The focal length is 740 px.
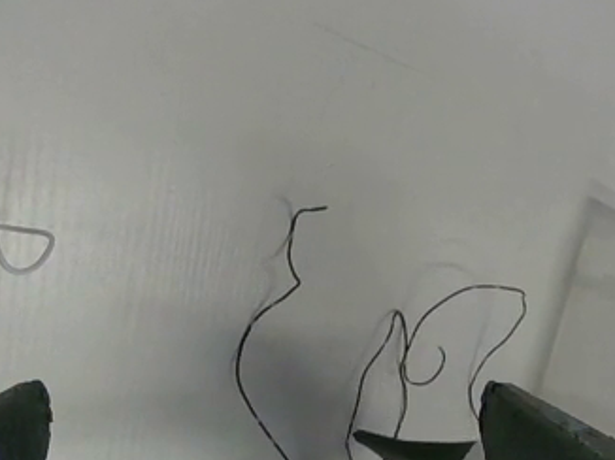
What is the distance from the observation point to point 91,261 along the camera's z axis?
0.897 feet

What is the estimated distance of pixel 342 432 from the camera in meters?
0.399

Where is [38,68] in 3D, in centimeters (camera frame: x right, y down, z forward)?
(-9.0, -5.3, 24.9)

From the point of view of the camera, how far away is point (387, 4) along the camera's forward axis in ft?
1.198

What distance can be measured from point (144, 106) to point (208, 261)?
70 millimetres

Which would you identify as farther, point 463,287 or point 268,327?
point 463,287

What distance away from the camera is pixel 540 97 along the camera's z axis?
0.481m

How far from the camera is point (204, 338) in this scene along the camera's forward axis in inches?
12.52

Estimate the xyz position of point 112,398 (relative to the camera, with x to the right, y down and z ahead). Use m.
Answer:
(-0.079, 0.068, 0.289)

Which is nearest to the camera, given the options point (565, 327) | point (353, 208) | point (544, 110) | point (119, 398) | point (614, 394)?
point (119, 398)

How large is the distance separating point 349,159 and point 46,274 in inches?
6.35

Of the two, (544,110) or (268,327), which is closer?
(268,327)

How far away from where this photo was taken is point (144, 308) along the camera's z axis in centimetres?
29.3

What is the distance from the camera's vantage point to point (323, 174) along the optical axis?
0.353m

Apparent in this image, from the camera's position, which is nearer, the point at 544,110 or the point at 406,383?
the point at 406,383

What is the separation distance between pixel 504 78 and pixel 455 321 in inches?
5.75

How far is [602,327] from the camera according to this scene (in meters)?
0.537

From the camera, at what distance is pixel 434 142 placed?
410 millimetres

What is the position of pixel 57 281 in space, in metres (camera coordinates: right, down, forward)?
(-0.091, 0.019, 0.264)

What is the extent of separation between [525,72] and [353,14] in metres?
0.157

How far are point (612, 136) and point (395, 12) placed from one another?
0.269 m

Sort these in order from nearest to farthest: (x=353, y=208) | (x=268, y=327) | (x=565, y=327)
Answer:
(x=268, y=327)
(x=353, y=208)
(x=565, y=327)
